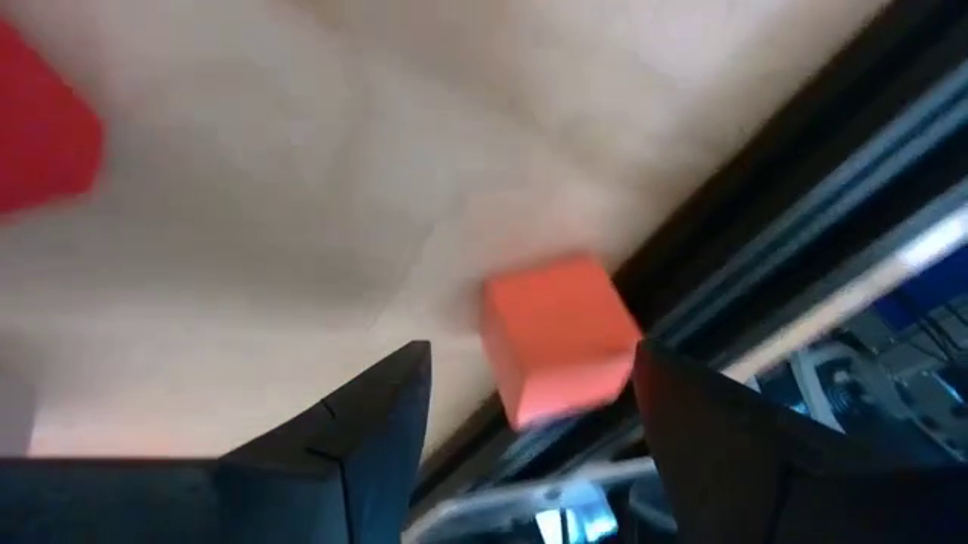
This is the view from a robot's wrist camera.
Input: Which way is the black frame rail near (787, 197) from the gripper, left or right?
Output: Relative to the end effector, the black frame rail near (787, 197) falls on the right.
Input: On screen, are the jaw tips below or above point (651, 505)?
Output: The jaw tips appear above point (651, 505) in the photo.
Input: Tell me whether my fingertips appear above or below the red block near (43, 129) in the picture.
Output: In the picture, the fingertips are below the red block near (43, 129).
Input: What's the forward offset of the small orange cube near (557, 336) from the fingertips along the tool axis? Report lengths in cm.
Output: In the gripper's forward direction, the gap from the tips to the small orange cube near (557, 336) measures 0.9 cm.
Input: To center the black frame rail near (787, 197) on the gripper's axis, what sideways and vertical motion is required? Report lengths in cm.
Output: To line the gripper up with the black frame rail near (787, 197) in its own frame, it should move 5.6 cm to the right and 3.4 cm up.
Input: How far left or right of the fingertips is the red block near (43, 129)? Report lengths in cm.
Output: The side offset from the fingertips to the red block near (43, 129) works out to 6.2 cm to the left.
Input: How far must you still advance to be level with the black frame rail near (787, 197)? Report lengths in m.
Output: Along the gripper's pointing direction, the black frame rail near (787, 197) lies ahead of the fingertips by 0.011 m.
